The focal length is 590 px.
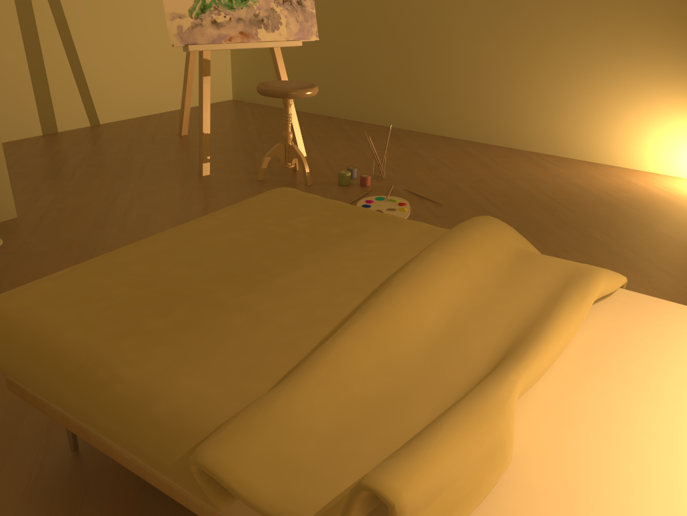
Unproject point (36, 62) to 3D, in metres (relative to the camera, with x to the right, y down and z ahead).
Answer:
(-2.15, -1.37, 4.17)

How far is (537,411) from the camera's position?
1.10 metres

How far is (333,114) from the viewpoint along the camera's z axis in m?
5.27

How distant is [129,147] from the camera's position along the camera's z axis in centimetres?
412

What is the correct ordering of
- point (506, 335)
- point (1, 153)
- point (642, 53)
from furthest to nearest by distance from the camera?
point (642, 53) > point (1, 153) > point (506, 335)

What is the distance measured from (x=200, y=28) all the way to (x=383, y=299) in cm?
269

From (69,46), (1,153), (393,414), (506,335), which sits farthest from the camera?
(69,46)

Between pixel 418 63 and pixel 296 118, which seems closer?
pixel 296 118

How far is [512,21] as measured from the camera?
13.7 feet

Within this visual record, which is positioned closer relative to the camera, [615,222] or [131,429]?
[131,429]

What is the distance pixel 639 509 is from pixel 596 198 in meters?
2.85

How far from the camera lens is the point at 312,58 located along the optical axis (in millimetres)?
5189

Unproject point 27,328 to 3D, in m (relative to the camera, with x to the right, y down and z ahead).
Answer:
(-0.66, 0.15, 1.23)

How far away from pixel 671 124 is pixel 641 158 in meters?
0.28

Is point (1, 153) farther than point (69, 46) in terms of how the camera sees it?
No

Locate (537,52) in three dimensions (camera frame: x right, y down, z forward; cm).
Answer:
(136, -143, 415)

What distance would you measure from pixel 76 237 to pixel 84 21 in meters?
2.46

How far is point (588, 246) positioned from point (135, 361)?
2297mm

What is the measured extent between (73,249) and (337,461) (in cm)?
206

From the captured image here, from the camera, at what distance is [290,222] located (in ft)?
5.93

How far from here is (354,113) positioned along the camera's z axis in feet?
16.9

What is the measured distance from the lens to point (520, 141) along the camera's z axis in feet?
14.5

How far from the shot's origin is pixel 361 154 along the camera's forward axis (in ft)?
13.6
